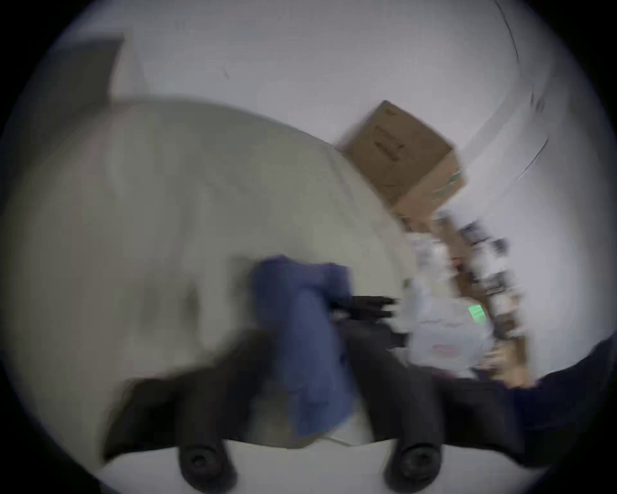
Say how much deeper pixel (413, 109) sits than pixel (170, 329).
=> approx. 817 millimetres
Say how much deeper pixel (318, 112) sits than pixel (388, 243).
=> approx. 272 millimetres
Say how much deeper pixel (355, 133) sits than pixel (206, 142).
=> approx. 707 millimetres
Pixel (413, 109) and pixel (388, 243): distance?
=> approx. 1198 millimetres
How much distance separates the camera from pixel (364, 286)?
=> approx. 389 millimetres
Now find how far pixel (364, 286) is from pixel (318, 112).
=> approx. 1013 millimetres
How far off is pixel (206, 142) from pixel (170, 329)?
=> approx. 445 millimetres
